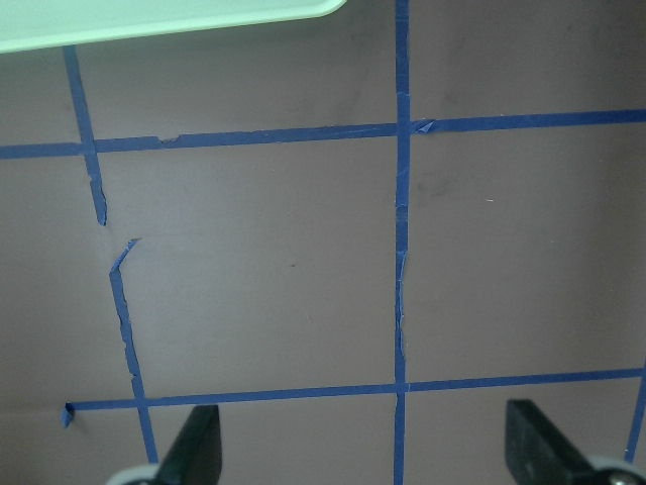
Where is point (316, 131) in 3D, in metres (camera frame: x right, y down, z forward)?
(-0.006, -0.087, 0.362)

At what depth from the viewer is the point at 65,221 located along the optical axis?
1.241ft

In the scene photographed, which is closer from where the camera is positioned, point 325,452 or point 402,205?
point 402,205

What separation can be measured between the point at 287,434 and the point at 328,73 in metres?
0.333

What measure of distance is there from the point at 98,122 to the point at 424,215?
26.5 cm

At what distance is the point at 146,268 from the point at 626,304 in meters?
0.423

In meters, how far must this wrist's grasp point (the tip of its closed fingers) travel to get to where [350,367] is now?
0.278

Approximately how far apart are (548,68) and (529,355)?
250mm

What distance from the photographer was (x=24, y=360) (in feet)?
1.375

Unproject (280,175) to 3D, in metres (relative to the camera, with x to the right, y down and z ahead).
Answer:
(-0.035, -0.055, 0.372)

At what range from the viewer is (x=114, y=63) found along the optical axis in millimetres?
341

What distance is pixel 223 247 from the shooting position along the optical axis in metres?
0.390

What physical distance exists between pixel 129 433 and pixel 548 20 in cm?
50.4

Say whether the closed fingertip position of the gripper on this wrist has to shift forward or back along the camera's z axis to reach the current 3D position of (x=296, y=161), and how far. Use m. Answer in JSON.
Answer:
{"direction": "forward", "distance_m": 0.208}

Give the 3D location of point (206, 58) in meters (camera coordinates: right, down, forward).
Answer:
(-0.086, -0.136, 0.342)

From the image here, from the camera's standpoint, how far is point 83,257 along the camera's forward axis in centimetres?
38.9

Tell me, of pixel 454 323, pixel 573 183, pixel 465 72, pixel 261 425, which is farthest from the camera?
pixel 261 425

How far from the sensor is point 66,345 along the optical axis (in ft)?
1.363

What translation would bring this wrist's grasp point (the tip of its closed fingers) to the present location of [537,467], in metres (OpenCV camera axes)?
(0.044, 0.001, -0.038)

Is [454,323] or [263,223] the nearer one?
[263,223]

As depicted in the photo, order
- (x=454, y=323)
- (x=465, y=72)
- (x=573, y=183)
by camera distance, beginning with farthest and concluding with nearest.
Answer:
(x=454, y=323), (x=573, y=183), (x=465, y=72)

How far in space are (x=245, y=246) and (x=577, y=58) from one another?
29.5cm

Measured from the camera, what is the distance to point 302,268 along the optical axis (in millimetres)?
399

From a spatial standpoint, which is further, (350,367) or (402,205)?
(350,367)

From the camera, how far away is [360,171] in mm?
373

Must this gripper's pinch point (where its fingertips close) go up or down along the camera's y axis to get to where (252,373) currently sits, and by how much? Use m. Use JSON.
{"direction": "down", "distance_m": 0.061}

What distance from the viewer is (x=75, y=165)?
1.193ft
